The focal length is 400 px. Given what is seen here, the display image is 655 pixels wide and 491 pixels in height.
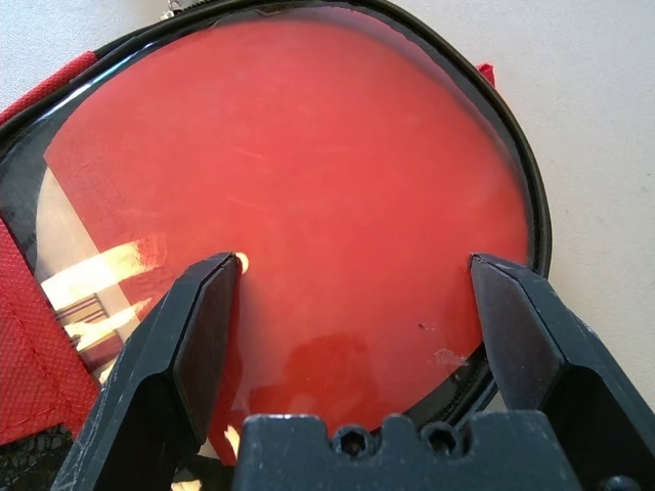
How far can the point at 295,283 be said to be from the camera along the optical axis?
0.127 m

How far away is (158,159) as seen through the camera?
0.133 m

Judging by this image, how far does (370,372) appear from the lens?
123 mm

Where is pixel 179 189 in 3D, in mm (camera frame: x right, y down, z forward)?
(-46, -18, 131)

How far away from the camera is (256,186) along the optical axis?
135 millimetres

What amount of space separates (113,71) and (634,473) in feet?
0.582

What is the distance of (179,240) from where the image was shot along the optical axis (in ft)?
0.416

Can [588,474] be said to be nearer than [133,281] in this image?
Yes

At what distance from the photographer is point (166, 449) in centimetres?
7.7

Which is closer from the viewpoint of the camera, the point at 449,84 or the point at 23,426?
the point at 23,426

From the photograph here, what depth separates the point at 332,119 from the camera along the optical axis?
0.477ft

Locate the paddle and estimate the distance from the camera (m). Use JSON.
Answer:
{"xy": [307, 185], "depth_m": 0.137}

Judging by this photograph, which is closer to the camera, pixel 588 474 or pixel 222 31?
pixel 588 474

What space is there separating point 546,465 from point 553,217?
118 millimetres

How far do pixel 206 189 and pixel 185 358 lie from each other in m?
0.067

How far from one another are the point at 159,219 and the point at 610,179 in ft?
0.554

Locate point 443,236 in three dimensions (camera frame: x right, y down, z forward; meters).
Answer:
(0.041, -0.003, 0.137)

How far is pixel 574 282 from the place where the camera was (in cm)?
14.4
